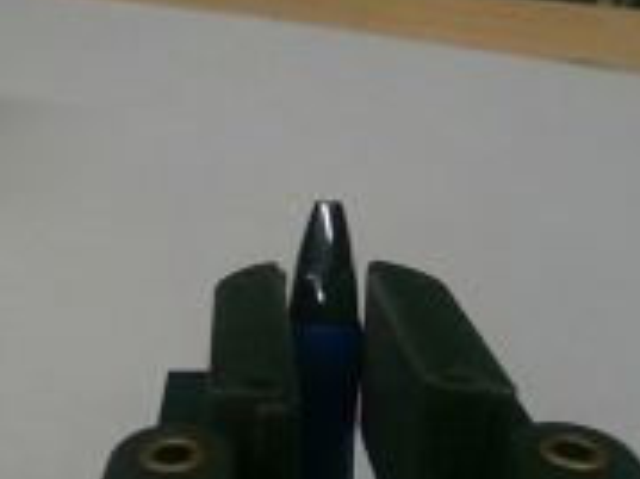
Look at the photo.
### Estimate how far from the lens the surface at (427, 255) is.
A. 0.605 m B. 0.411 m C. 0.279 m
C

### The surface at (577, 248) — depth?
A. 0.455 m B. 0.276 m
B

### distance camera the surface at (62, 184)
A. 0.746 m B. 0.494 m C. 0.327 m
C

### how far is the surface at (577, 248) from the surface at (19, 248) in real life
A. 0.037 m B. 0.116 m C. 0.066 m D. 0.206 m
D

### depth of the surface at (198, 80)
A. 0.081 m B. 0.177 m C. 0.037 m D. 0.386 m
D

